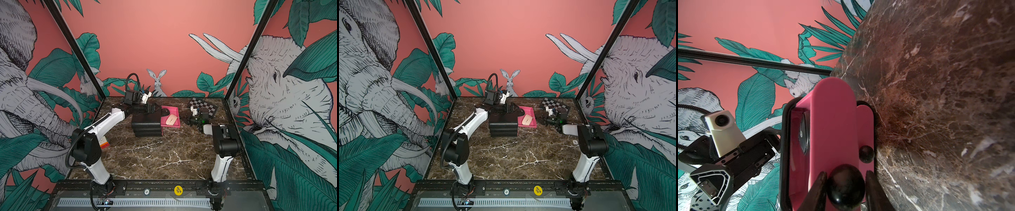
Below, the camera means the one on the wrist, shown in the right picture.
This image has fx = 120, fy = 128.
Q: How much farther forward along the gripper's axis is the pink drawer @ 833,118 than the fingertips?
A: Roughly 2.6 centimetres ahead of the tips.
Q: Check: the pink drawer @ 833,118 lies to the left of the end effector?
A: Yes.
